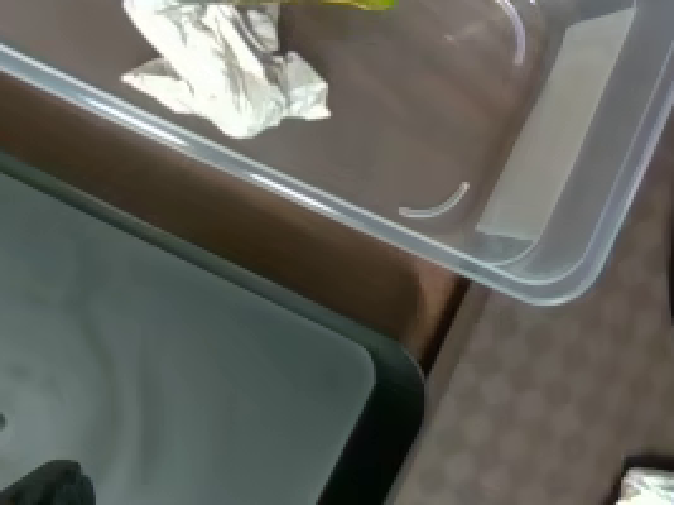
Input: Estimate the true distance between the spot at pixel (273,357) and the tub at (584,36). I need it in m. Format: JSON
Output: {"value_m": 0.172}
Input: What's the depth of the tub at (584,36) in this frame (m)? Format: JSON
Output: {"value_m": 0.304}
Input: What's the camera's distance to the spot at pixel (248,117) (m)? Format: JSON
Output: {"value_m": 0.293}
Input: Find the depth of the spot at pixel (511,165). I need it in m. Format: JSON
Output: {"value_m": 0.324}
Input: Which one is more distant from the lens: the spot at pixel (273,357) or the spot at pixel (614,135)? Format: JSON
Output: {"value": "spot at pixel (273,357)"}
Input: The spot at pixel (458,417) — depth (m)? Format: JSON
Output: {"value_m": 0.340}
